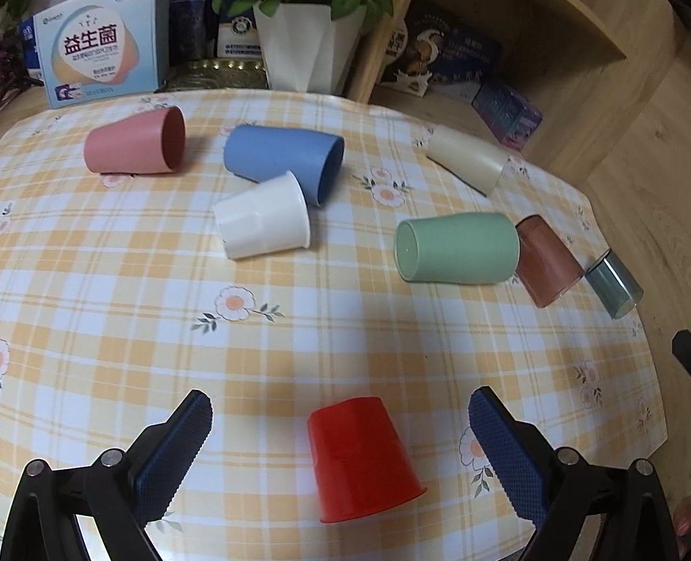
### Would you say pixel 179,148 lies more than 66 cm from where the camera is?
no

### What depth would a depth sensor at the camera report for the checked cloth @ 82,276?
Somewhere near 20.6 cm.

### Are the camera and pixel 396,140 separated by more than 90 cm?
no

### Camera distance of pixel 521,242?
The depth is 31.4 cm.

### The checked cloth @ 82,276 is how far from pixel 100,167?
Straight line: 13.0 cm.

### I want to know how far pixel 372,256 is from pixel 545,155.
approx 53.5 cm

### Judging from the image, how far is pixel 521,242 from pixel 179,148?
38.7 cm or so.

